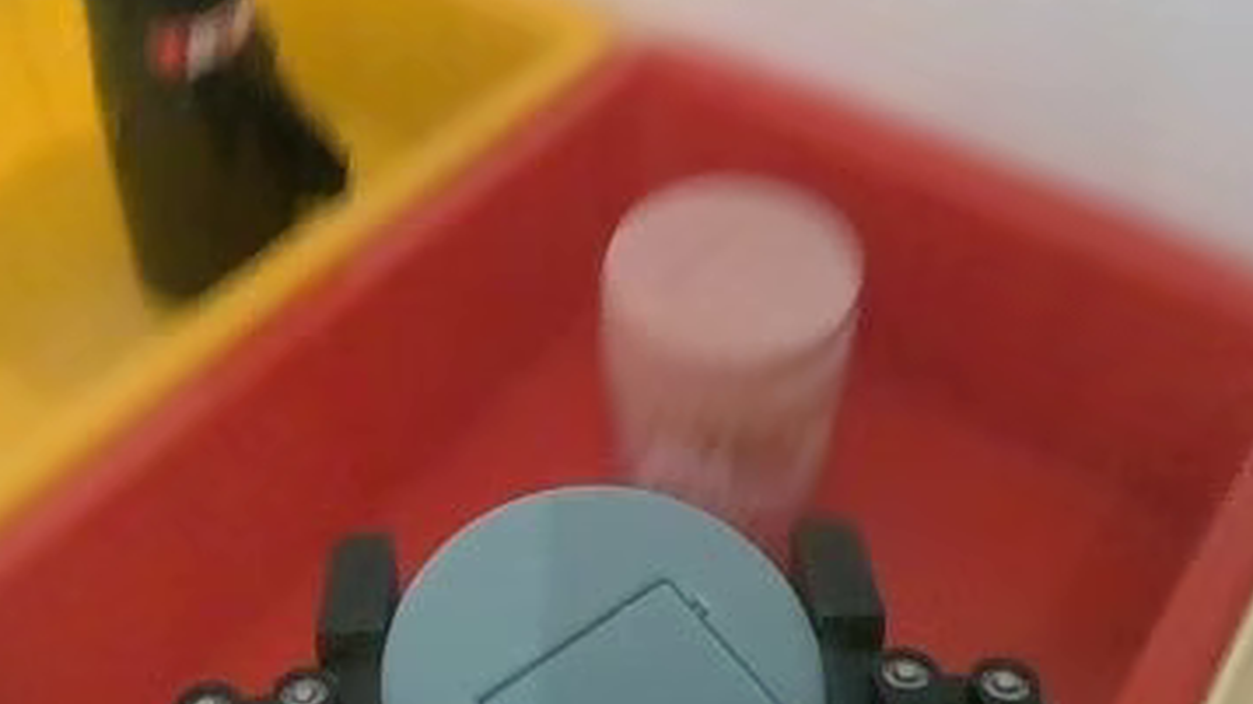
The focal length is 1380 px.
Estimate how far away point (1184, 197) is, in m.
0.302
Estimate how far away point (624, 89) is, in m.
0.338
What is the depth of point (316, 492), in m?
0.300
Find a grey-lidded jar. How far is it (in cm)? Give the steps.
Location: (603, 684)
Opposite edges: (381, 692), (822, 664)
Apparent span = √((822 − 381)² + (692 − 664)²) = 442 px
Real span ≈ 4.6 cm
Depth = focal length × real span ÷ apparent span = 1380 × 4.6 ÷ 442 = 14.4 cm
